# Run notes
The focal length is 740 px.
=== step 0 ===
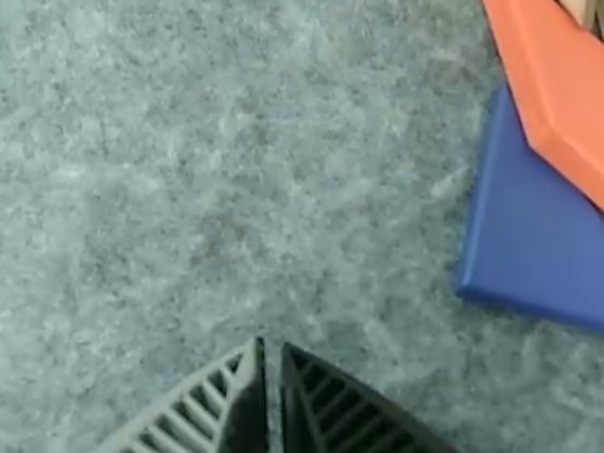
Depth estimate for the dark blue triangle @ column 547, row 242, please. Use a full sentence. The camera is separated from the dark blue triangle @ column 547, row 242 by 14.7 centimeters.
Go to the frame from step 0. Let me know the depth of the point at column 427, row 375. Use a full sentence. The camera sees the point at column 427, row 375 at a depth of 15.0 centimeters.
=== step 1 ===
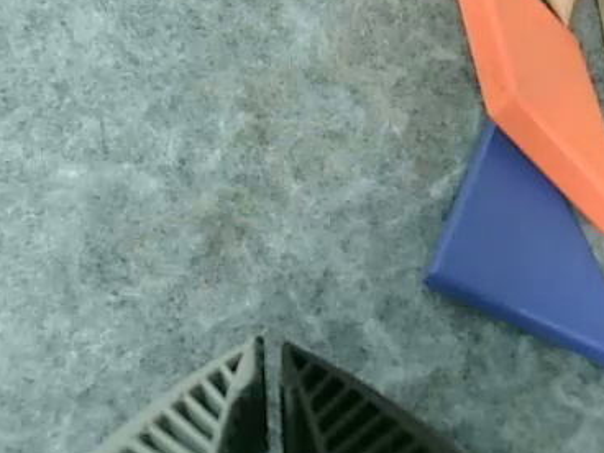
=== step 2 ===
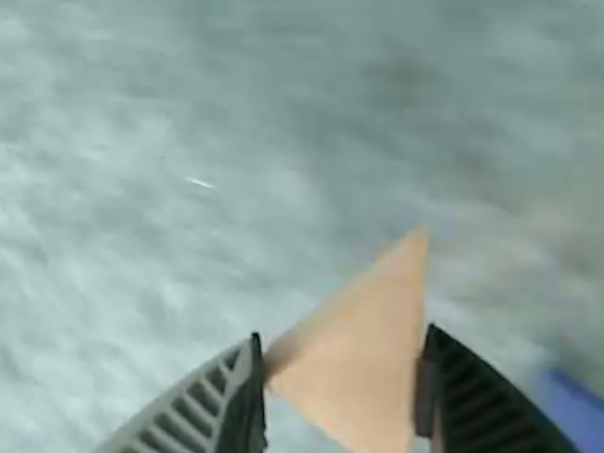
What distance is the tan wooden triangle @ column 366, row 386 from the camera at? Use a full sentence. The camera sees the tan wooden triangle @ column 366, row 386 at a depth of 12.2 centimeters.
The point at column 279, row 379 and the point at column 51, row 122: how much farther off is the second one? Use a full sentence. Seen from the camera, the point at column 51, row 122 lies further off than the point at column 279, row 379 by about 2.4 centimeters.
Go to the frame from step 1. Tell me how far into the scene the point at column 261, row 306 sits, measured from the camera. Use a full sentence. The z-distance from the camera to the point at column 261, row 306 is 14.4 centimeters.
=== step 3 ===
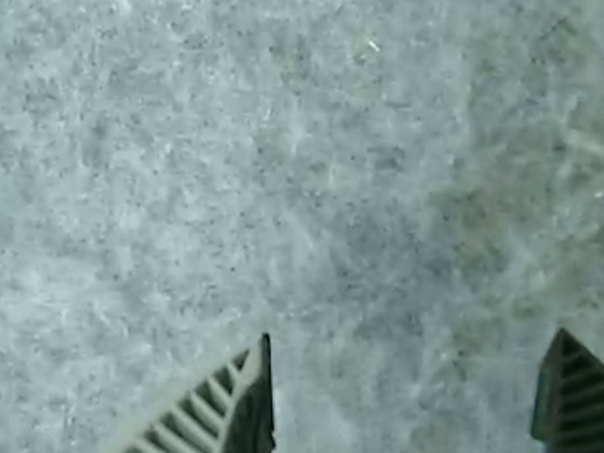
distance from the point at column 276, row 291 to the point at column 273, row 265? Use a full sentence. Taking depth into account, the point at column 276, row 291 and the point at column 273, row 265 are 0.5 centimeters apart.
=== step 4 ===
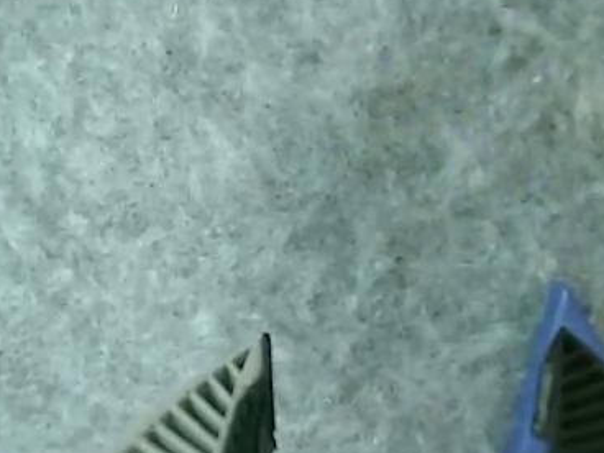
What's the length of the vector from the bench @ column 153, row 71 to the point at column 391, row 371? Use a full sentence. distance from the bench @ column 153, row 71 to the point at column 391, row 371 is roughly 7.4 centimeters
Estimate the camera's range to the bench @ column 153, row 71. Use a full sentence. The bench @ column 153, row 71 appears at a camera distance of 14.3 centimeters.
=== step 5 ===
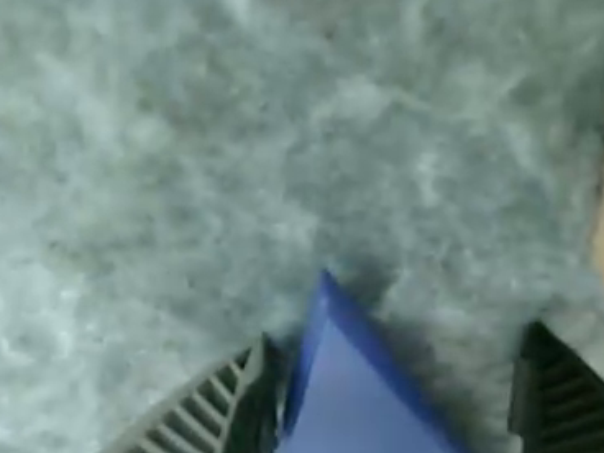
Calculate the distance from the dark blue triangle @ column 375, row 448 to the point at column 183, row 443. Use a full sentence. The dark blue triangle @ column 375, row 448 and the point at column 183, row 443 are 2.9 centimeters apart.
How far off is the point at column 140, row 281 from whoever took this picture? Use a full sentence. The camera depth at the point at column 140, row 281 is 10.3 centimeters.
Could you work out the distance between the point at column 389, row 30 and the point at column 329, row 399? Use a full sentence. distance from the point at column 389, row 30 to the point at column 329, row 399 is roughly 5.0 centimeters
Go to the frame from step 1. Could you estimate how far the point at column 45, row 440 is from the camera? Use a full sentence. The point at column 45, row 440 has a depth from the camera of 13.7 centimeters.
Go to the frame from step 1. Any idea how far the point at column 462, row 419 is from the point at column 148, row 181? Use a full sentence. As the crow flies, the point at column 462, row 419 to the point at column 148, row 181 is 7.7 centimeters.
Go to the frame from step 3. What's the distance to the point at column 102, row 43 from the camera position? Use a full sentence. The photo places the point at column 102, row 43 at a depth of 15.5 centimeters.
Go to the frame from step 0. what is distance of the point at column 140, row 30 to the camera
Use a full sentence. The camera is separated from the point at column 140, row 30 by 16.1 centimeters.
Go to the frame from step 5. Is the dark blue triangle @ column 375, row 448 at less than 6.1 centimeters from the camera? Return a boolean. False
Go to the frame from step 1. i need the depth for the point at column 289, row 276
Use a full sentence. Looking through the camera, the point at column 289, row 276 is about 14.6 centimeters away.
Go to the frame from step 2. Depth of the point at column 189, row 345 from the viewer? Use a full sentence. From the lens, the point at column 189, row 345 is about 17.4 centimeters away.
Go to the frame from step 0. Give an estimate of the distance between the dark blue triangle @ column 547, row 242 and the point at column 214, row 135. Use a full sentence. From the dark blue triangle @ column 547, row 242 to the point at column 214, row 135 it is 7.1 centimeters.
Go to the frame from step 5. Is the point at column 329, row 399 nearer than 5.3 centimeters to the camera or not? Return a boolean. False
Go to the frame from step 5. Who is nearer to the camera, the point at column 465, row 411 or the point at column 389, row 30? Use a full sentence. Measured from the camera, the closer of the point at column 465, row 411 and the point at column 389, row 30 is the point at column 389, row 30.
